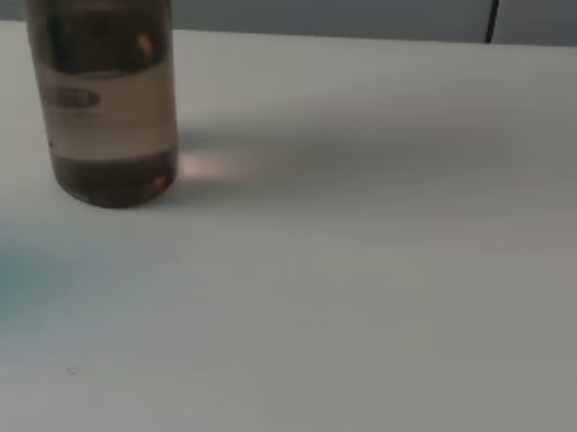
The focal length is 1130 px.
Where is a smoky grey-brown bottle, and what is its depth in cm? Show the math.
Position in the image: (99, 81)
Endpoints: (35, 61), (172, 53)
Size in the image = sqrt((172 - 35)**2 + (61 - 53)**2) = 137 px
Physical size ~ 6.1 cm
Depth = focal length * physical size / size in the image = 1130 * 6.1 / 137 = 50.3 cm
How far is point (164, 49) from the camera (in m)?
0.520
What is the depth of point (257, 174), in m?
0.575
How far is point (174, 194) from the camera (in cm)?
55.9
